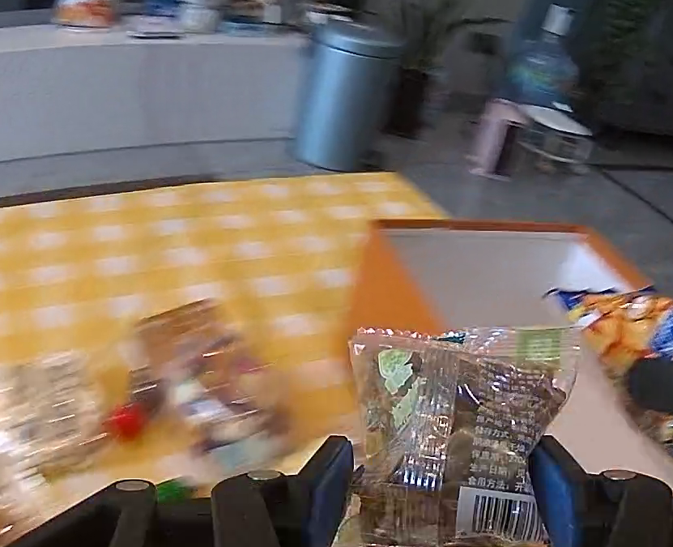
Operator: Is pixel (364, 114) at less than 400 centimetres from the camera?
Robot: Yes.
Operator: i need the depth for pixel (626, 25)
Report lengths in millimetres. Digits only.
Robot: 2302
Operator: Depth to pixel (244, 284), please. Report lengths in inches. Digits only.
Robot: 20.5
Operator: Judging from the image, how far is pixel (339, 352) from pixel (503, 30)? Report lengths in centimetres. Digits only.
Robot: 220.3
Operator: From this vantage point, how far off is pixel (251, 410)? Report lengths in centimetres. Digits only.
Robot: 34.6
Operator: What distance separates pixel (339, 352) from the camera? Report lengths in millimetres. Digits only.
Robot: 469
